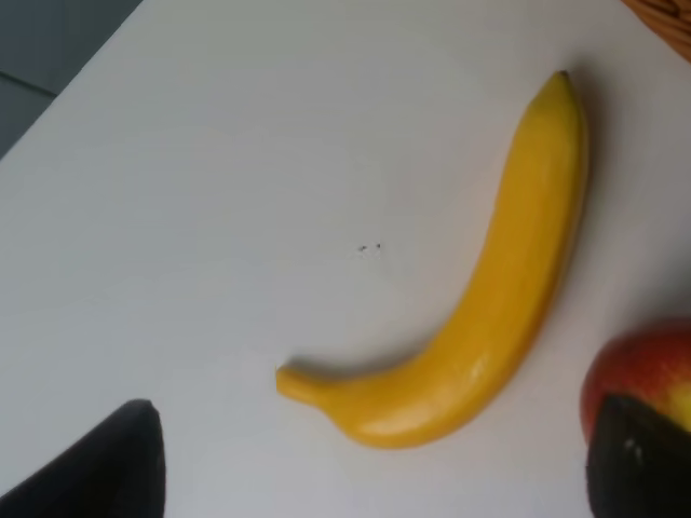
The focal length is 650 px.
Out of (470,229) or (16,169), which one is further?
(16,169)

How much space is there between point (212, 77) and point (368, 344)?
166mm

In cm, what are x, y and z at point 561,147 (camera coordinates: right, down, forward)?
(8.9, -4.9, 27.8)

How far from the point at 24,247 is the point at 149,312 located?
88 millimetres

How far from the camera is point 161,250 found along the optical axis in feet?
1.171

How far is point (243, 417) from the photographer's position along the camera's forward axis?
34.1cm

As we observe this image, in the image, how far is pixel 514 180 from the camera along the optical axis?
28.9 cm

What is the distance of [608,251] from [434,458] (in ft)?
0.414

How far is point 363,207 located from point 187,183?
0.099 m

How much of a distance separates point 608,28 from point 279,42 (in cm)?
16.2

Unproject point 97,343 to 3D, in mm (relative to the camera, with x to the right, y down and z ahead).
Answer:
(-140, 44, 364)

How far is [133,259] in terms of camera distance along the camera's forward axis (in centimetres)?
36.1

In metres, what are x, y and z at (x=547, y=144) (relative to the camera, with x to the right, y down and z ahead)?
(0.084, -0.051, 0.281)

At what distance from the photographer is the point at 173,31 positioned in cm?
36.2

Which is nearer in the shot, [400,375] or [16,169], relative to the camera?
[400,375]

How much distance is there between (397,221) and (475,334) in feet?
0.236

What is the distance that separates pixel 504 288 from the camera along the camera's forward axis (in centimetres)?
28.3

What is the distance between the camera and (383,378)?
30.7cm

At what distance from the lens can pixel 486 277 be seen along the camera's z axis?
11.42 inches

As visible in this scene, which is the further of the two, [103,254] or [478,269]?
[103,254]

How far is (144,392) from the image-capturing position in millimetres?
355
